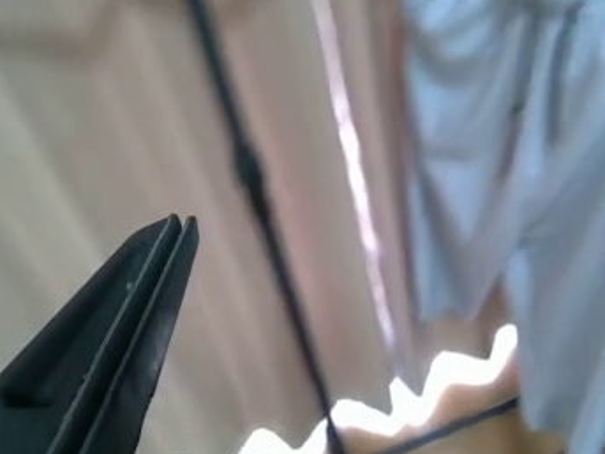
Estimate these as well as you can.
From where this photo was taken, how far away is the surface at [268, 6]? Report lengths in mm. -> 741
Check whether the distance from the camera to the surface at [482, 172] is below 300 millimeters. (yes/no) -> No.
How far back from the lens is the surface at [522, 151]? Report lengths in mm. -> 647
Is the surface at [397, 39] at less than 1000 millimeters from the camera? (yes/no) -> Yes.
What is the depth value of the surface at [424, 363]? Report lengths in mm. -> 1196
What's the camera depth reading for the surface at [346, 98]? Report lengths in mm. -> 807
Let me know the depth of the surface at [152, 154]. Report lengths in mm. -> 817
